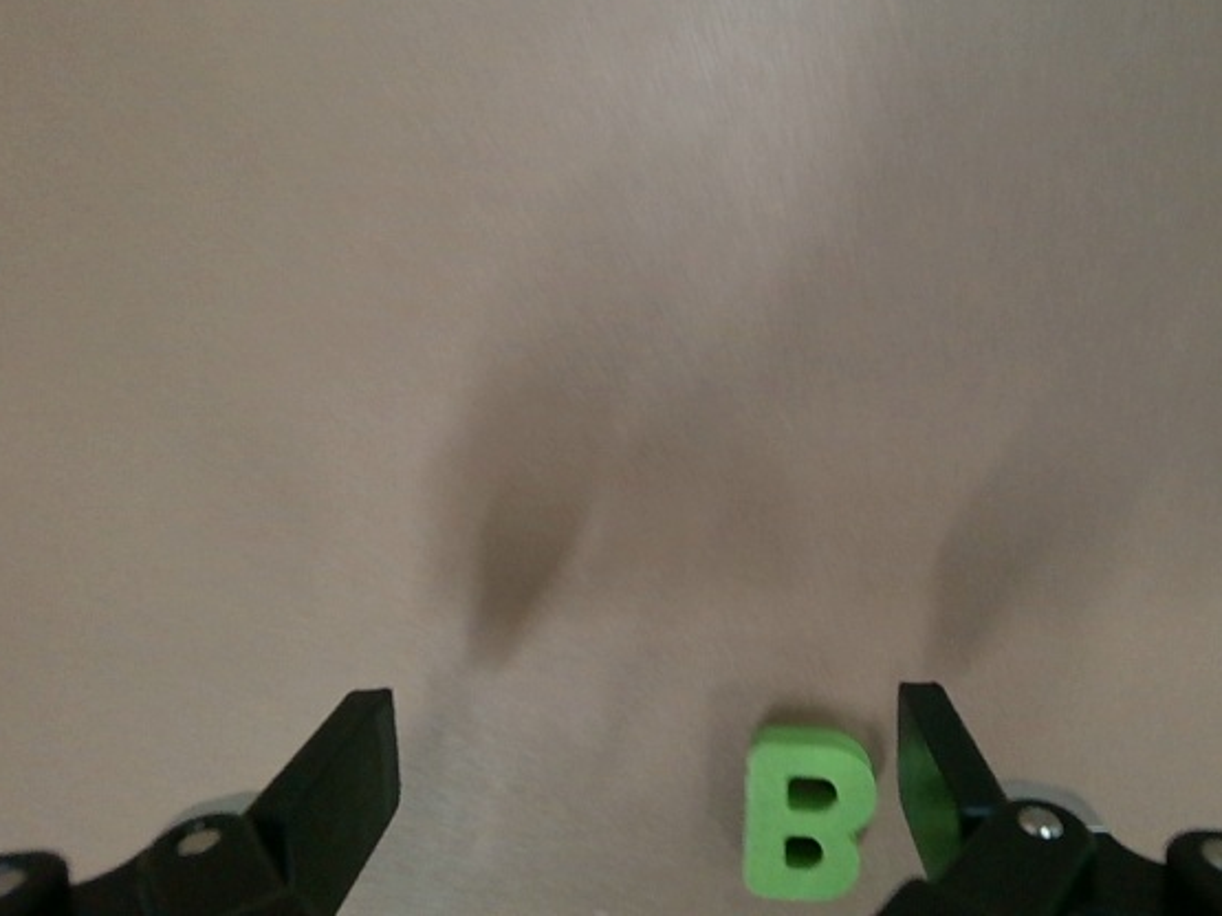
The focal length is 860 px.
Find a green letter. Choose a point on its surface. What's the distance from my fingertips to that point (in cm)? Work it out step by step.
Where the fingertips would meet: at (647, 701), depth ≈ 16.4 cm
Green letter: at (813, 793), depth ≈ 16.6 cm
Ahead = object depth - fingertip depth = 16.6 - 16.4 = 0.2 cm
Right of the fingertips ≈ 3.2 cm
Down from the fingertips ≈ 1.9 cm
Straight-line distance = √(ahead² + right² + down²) = √(0.2² + 3.2² + 1.9²) = 3.7 cm
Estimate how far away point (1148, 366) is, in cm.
16.1
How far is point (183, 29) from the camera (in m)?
0.17
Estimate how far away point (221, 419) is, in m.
0.17
